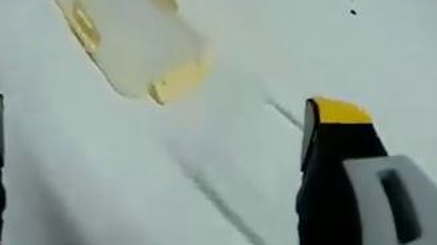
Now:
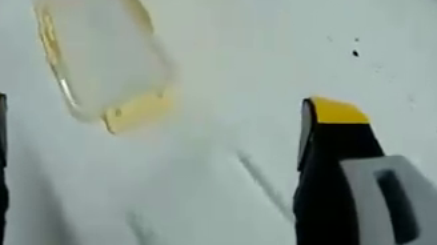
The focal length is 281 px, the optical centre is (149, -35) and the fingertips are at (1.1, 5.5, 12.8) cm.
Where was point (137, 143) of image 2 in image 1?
[184, 107]
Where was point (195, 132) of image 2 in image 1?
[233, 90]
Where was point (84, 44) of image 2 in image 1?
[116, 30]
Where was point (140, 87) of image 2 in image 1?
[178, 59]
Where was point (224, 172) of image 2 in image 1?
[264, 119]
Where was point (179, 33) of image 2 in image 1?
[201, 10]
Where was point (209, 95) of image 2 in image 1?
[239, 57]
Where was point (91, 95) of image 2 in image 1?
[134, 73]
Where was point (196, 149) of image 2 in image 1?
[237, 104]
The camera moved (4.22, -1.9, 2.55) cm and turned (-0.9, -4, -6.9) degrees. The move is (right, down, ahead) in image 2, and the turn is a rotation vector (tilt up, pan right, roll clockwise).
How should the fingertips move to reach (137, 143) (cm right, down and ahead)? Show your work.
Same point in image 1: (184, 107)
Lens distortion: too large to triangulate
Estimated depth ≈ 19.6 cm
Right of the camera ≈ -1.0 cm
Down from the camera ≈ 14.5 cm
Offset = (right, down, depth) − fingertips = (-1.0, 14.5, 19.6) − (1.1, 5.5, 12.8) = (-2.1, 9.0, 6.8) cm
If I closed now, would that point be between the fingertips? no
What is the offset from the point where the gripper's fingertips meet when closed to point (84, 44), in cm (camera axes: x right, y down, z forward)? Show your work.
Same point in image 1: (116, 30)
Lens distortion: small
Without the rotation = (116, 30) rotated by (0.9, 4, 6.9) degrees = (129, 22)
Shift in x = 129 − 84 = 45 px
Pixels from centre = 129 − 149 = -20 px
Depth = (focal length × move right − pixels from centre × move ahead) ÷ shift = (281 × 4.22 − (-20) × 2.55) ÷ 45 = (1185.82 − (-51)) ÷ 45 = 1236.82 ÷ 45 = 27.5 cm
Right of the camera ≈ -6.7 cm
Down from the camera ≈ 8.2 cm
Offset = (right, down, depth) − fingertips = (-6.7, 8.2, 27.5) − (1.1, 5.5, 12.8) = (-7.8, 2.7, 14.7) cm
If I closed now, would that point be between the fingertips? no
